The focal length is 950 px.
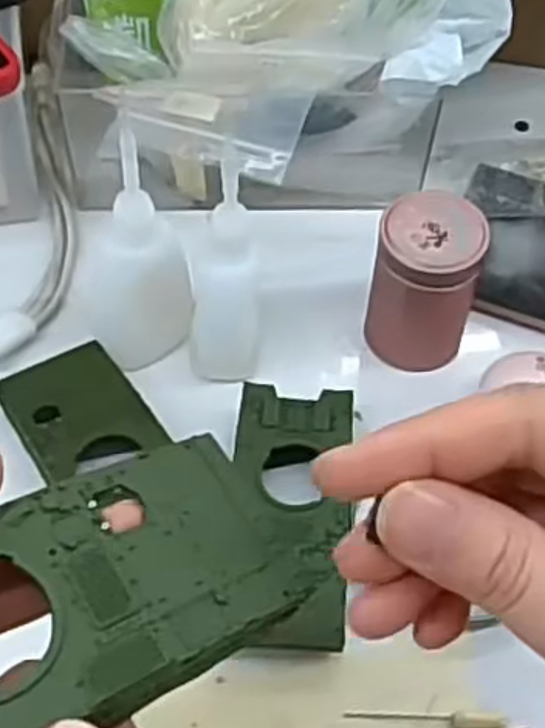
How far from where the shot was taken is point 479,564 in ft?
0.592

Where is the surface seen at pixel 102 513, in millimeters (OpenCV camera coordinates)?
(-34, 31, 200)

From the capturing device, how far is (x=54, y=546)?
0.192m

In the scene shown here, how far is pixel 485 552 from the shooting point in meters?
0.180

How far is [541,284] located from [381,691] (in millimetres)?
211

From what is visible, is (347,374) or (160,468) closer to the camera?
(160,468)

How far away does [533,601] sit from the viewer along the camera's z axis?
176mm

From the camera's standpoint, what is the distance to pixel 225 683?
13.01 inches

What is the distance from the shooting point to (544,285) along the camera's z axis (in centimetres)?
44.5

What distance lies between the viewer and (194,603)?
0.637 feet

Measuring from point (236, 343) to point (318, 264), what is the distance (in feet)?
0.273

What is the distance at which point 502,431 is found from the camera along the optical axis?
0.183 m

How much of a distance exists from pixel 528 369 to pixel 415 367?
0.054m

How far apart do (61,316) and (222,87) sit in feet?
0.406

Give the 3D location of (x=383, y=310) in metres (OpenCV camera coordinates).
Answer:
(0.048, -0.023, 0.409)

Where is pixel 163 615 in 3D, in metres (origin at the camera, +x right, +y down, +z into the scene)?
(-0.021, 0.049, 0.190)

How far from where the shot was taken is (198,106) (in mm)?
411

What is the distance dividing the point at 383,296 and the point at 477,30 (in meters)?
0.150

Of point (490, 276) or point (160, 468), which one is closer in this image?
point (160, 468)

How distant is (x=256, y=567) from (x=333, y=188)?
0.316 metres
